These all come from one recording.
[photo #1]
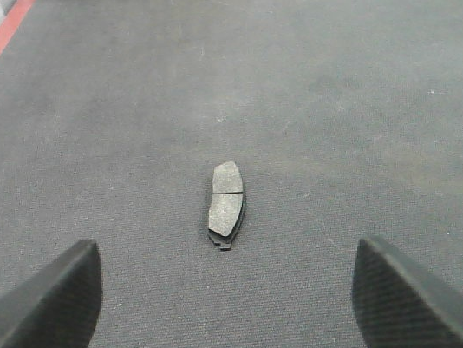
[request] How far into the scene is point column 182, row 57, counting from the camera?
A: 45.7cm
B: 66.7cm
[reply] B
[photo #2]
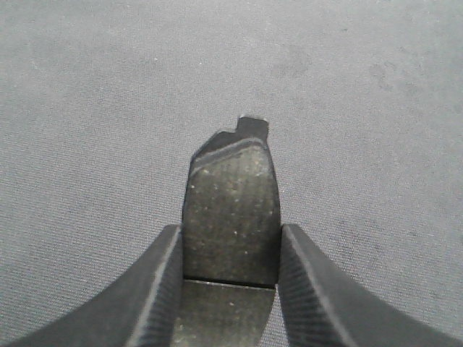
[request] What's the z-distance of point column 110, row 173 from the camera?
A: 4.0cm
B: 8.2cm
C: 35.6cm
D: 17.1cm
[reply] C
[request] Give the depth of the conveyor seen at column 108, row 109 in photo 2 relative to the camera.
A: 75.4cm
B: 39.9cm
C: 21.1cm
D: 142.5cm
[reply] B
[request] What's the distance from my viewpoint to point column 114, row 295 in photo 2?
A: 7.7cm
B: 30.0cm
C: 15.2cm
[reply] A
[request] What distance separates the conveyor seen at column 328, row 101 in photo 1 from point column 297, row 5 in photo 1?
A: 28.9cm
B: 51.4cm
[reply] A
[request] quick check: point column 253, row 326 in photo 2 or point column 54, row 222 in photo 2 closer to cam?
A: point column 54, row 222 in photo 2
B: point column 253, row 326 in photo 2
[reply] B
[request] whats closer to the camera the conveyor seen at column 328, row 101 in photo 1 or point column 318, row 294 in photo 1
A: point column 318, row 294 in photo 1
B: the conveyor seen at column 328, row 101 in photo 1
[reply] A
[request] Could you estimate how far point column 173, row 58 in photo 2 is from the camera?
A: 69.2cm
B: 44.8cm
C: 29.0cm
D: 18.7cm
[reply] B
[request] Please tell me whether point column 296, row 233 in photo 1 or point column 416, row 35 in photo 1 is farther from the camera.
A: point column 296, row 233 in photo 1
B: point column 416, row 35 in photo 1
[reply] B
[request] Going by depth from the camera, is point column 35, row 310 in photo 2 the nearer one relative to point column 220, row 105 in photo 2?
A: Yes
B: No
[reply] A
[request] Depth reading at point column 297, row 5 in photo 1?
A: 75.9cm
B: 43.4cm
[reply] A
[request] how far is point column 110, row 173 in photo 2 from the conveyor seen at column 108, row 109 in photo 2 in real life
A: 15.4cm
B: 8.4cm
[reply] B
